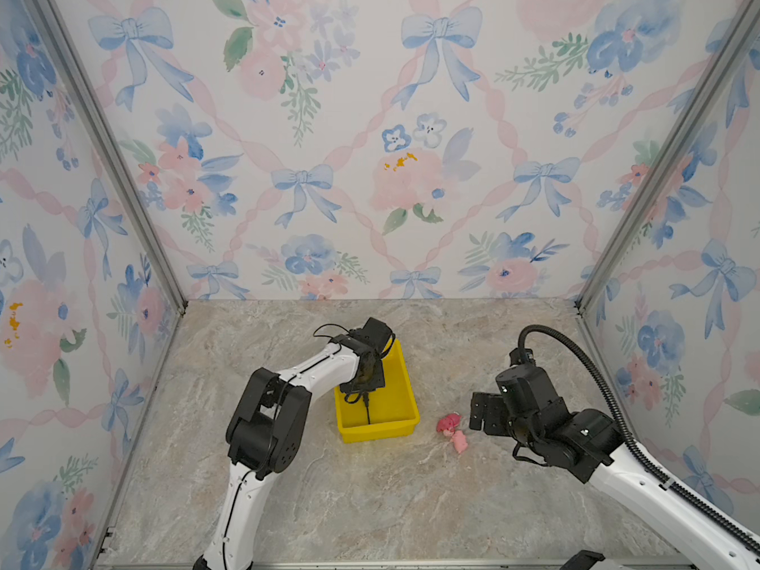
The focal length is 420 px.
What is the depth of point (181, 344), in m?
1.14
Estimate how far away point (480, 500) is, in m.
0.88
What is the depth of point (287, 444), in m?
0.58
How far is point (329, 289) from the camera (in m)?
1.23
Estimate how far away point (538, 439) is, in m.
0.56
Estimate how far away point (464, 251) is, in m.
1.13
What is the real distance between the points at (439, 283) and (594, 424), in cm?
74.3
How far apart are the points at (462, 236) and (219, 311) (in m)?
0.70
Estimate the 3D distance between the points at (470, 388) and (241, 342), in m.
0.61
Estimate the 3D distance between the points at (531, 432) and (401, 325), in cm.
62.6
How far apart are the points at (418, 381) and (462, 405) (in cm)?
12.1
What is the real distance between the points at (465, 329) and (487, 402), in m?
0.50
